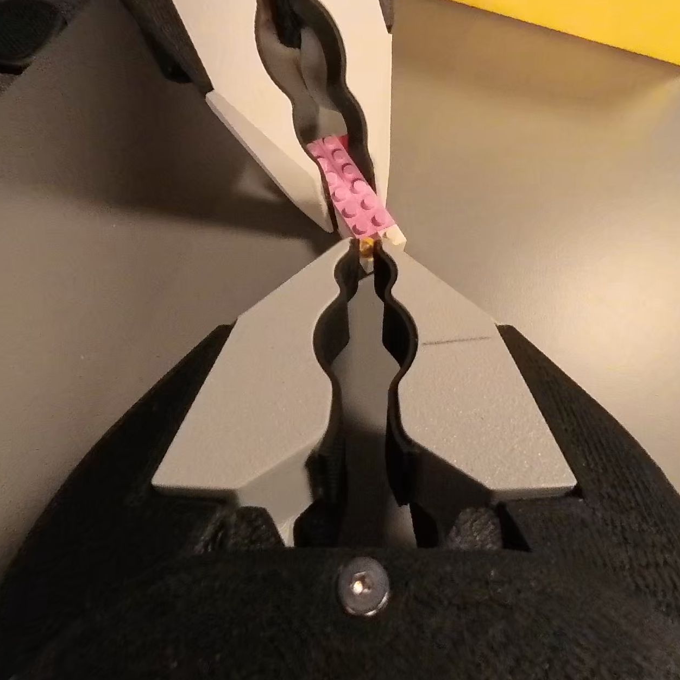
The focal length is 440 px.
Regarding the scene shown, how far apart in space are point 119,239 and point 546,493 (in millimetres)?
170

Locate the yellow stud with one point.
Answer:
(366,244)

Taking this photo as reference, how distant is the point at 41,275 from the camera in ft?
0.552

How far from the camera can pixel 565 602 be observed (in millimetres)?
52

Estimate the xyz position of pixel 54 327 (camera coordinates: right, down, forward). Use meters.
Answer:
(-0.100, -0.006, 0.163)

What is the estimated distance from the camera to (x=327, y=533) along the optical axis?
0.473ft

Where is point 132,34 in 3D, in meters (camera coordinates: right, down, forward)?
(-0.102, -0.152, 0.205)

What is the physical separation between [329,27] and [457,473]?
146mm

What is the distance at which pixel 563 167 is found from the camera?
183mm

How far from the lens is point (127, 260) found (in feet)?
0.558

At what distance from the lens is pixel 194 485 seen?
7.0 cm

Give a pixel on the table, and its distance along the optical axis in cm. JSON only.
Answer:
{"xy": [637, 212], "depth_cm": 17.7}

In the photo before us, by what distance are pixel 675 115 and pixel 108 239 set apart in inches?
10.47

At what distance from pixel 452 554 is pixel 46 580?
1.98 inches

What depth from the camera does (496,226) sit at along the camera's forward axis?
17.5cm

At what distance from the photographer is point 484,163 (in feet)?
0.603
